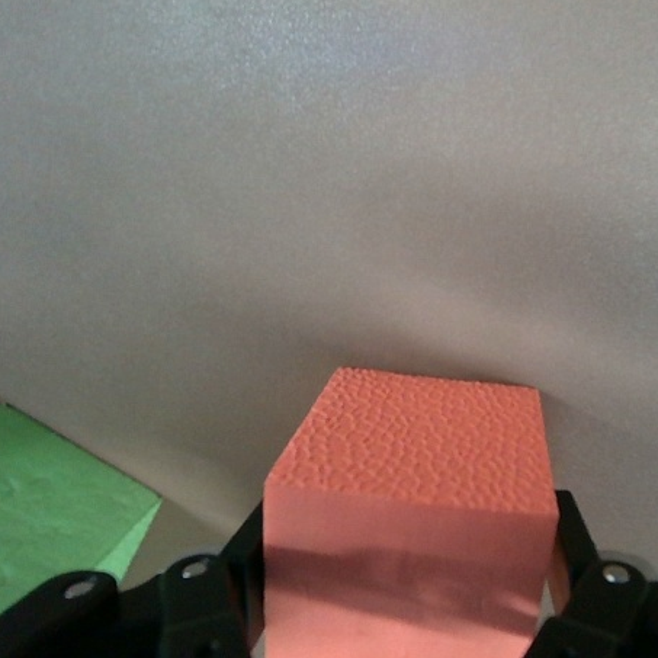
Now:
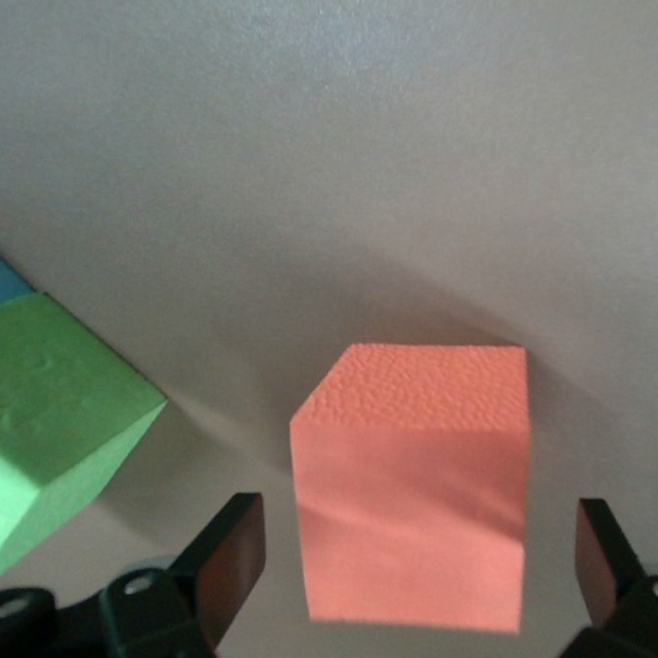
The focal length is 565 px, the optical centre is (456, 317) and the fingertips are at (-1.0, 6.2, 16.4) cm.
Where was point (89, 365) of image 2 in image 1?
[65, 479]
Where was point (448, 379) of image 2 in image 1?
[454, 429]
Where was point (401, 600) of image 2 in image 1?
out of view
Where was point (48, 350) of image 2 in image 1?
[16, 474]
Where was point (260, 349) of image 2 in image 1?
[251, 428]
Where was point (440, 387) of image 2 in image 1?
[446, 440]
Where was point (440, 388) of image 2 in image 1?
[447, 442]
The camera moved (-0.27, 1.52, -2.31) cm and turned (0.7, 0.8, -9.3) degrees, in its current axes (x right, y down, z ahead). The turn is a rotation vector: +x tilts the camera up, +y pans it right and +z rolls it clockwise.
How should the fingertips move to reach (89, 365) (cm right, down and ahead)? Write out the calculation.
Match in image 1: (65, 479)
Lens distortion: small
With the camera's turn undone = (65, 479) rotated by (-0.7, -0.8, 9.3) degrees = (30, 421)
Disparity in x = 30 - 89 = -59 px
Pixels from centre = 30 - 456 = -426 px
Depth = (focal length × move right - pixels from centre × move ahead) / disparity = (565 × (-0.27) - (-426) × (-2.31)) / (-59) = (-152.55 - 984.06) / (-59) = -1136.61 / (-59) = 19.3 cm
Right of the camera ≈ -12.7 cm
Down from the camera ≈ 1.7 cm
From the fingertips = (right, down, depth) - fingertips = (-12.7, 1.7, 19.3) - (-1.0, 6.2, 16.4) = (-11.7, -4.5, 2.9) cm
Would closing now pinch that exact spot? no
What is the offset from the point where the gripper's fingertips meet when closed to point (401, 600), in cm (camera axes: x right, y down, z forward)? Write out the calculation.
Match in image 1: out of view, so can't triangulate
Estimated depth ≈ 15.0 cm
Right of the camera = (x - centre x) × depth / focal length = (401 - 456) × 15.0 / 565 = -1.5 cm
Down from the camera = (y - centre y) × depth / focal length = (600 - 317) × 15.0 / 565 = 7.5 cm
From the fingertips = (right, down, depth) - fingertips = (-1.5, 7.5, 15.0) - (-1.0, 6.2, 16.4) = (-0.5, 1.3, -1.4) cm
Would closing now pinch that exact spot? maybe
